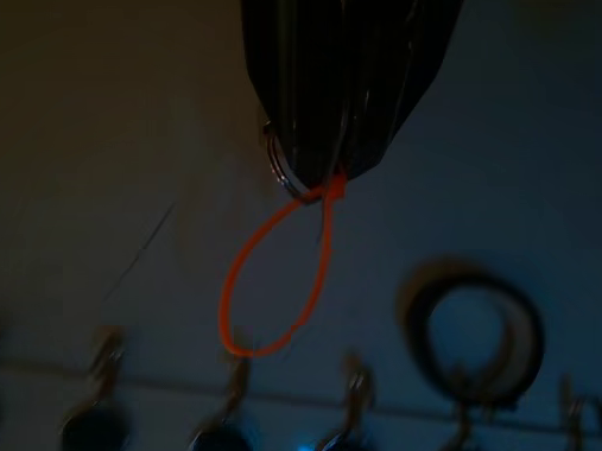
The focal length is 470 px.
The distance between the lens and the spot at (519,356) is 17.3 centimetres.
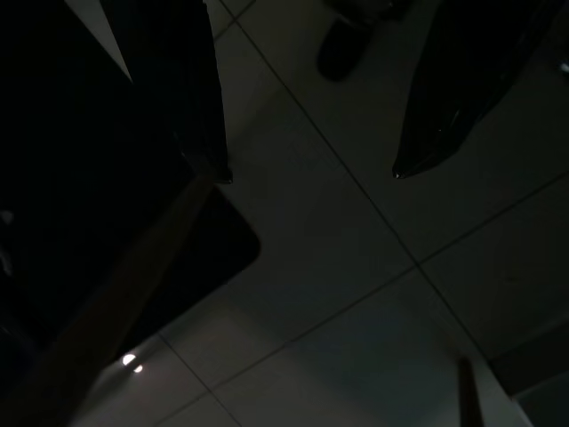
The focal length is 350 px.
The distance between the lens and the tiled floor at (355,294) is 77.3 centimetres.
